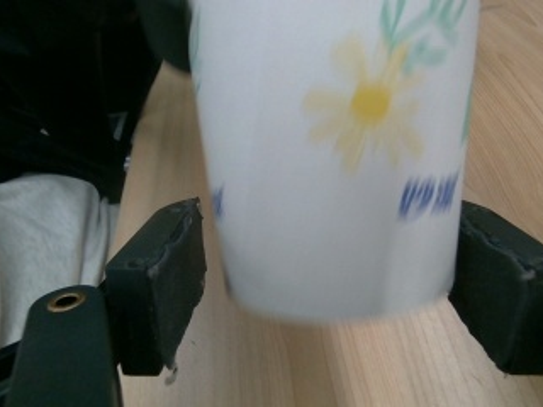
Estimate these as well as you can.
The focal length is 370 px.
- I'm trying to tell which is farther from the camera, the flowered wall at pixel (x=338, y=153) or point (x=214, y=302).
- Point (x=214, y=302)
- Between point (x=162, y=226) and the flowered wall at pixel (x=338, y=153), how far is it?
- 0.040 metres
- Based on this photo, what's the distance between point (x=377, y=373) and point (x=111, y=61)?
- 0.360 metres
